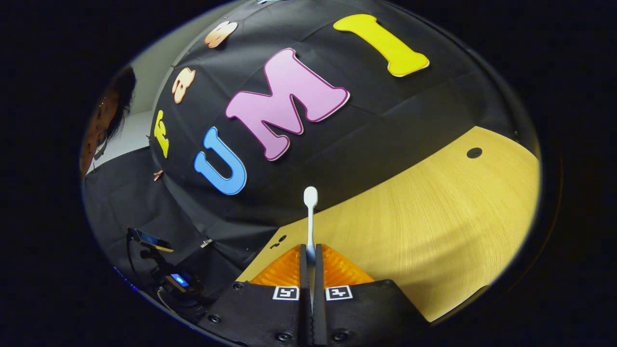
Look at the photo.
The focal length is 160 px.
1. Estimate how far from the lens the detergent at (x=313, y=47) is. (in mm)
I don't see any detergent in this image.
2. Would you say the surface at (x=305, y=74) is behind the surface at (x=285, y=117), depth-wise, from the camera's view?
nope
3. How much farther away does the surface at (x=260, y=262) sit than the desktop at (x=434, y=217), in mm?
Around 368 millimeters, I think.
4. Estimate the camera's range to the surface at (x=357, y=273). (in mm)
Estimated at 82 millimeters.
